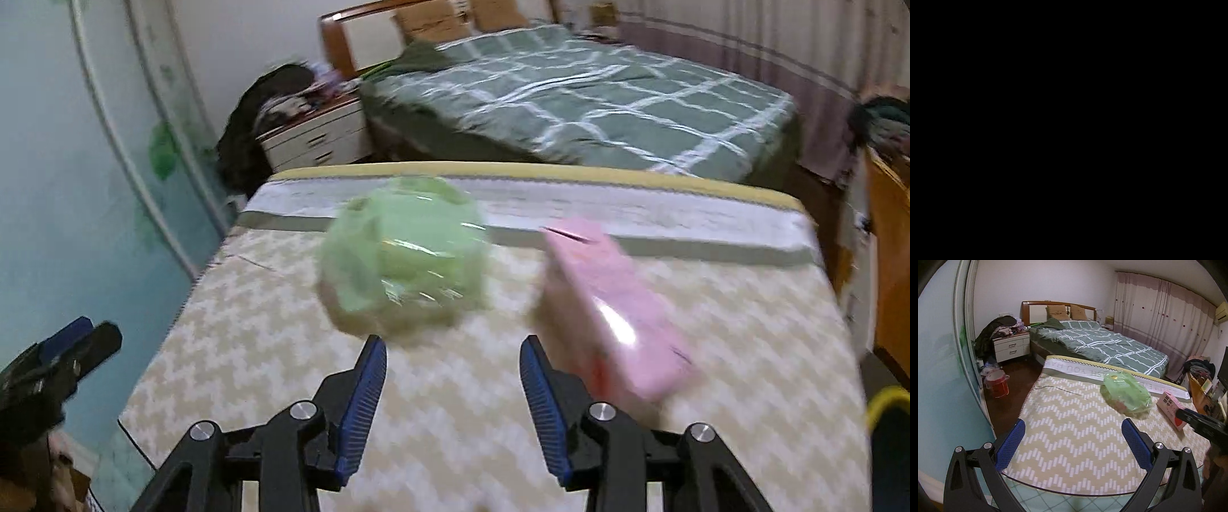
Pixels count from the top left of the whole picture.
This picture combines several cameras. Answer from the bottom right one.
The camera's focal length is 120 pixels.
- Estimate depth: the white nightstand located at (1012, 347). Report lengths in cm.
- Its depth is about 158.0 cm.
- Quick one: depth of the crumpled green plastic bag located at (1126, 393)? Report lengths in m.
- That's 0.269 m.
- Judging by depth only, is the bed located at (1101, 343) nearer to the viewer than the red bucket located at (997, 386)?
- No.
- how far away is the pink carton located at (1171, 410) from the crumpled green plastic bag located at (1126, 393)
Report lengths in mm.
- Somewhere around 163 mm.
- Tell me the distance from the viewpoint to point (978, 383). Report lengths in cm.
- Point (978, 383) sits about 118.3 cm away.
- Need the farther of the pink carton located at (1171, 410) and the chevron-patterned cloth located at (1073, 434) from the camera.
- My answer is the pink carton.
